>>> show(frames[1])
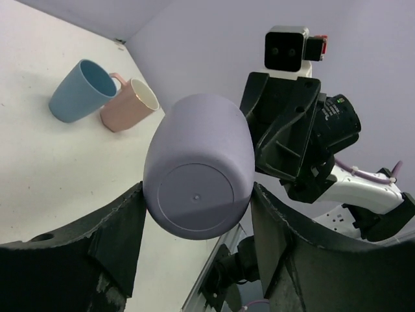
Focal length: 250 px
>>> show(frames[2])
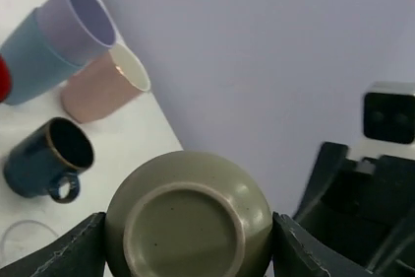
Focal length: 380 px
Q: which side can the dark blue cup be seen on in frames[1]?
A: left
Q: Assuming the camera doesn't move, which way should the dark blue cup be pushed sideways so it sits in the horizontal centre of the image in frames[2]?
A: right
